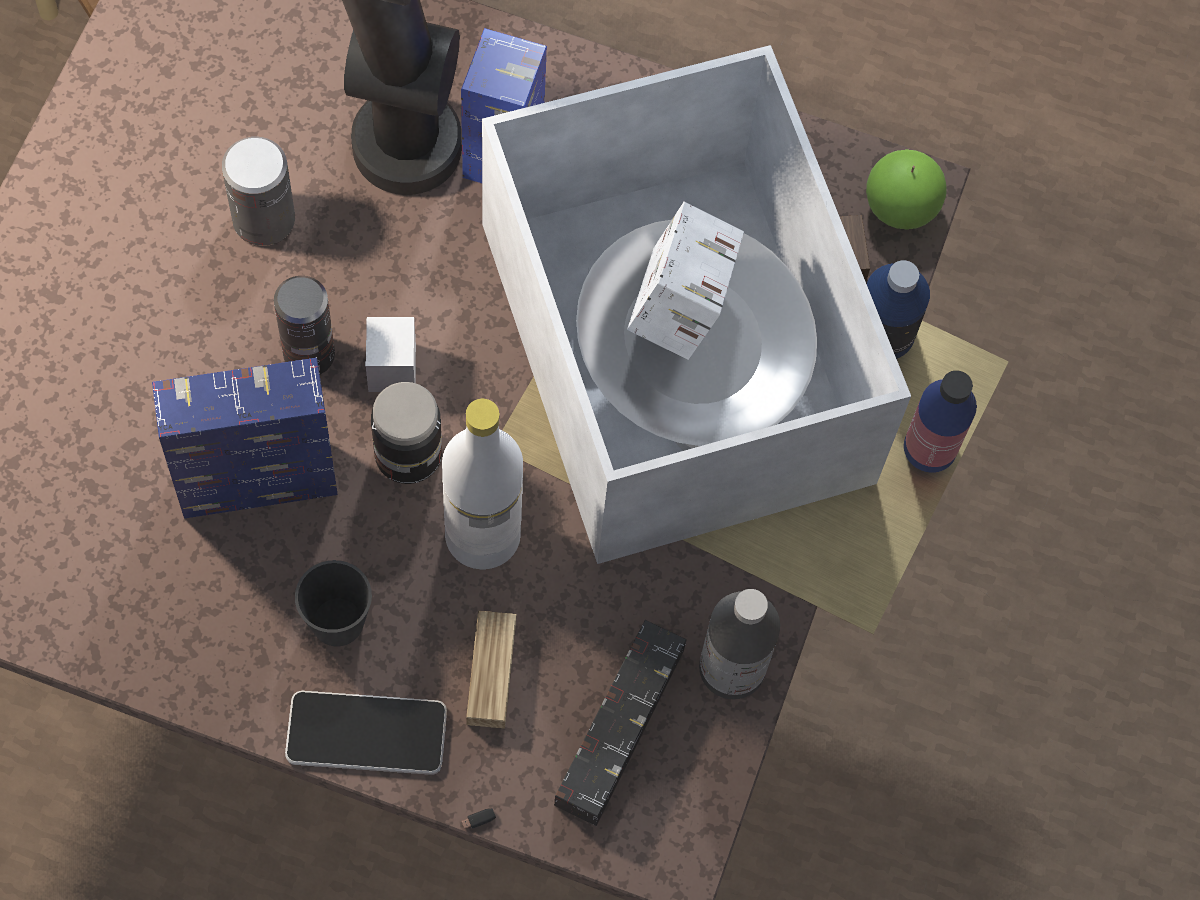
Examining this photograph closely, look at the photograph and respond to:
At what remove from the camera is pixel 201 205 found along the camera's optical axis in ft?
8.54

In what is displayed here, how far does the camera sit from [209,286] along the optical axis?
256.8 cm

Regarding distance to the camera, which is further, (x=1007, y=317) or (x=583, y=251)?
(x=1007, y=317)

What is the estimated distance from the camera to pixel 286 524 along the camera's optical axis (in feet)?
8.10

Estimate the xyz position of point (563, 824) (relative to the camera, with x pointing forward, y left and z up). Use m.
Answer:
(2.362, 0.035, -0.360)

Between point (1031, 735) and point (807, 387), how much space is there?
0.95 metres

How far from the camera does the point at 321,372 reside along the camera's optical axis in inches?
99.47

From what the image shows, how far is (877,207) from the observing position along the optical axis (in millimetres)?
2587

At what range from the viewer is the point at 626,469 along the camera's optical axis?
7.443 ft

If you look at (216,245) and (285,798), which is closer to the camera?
(216,245)

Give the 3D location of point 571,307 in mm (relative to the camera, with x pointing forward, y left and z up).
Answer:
(2572, 30, 149)

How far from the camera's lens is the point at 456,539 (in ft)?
7.90

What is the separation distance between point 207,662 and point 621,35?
158.7 centimetres

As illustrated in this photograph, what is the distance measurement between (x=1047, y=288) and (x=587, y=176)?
119.7cm

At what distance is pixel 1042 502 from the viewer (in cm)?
343.1

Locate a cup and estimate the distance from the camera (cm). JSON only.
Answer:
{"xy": [334, 601], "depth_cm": 243.5}

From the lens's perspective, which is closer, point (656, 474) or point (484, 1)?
point (656, 474)

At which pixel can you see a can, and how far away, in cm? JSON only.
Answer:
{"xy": [304, 321], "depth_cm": 241.2}

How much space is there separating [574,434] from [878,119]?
1433 millimetres
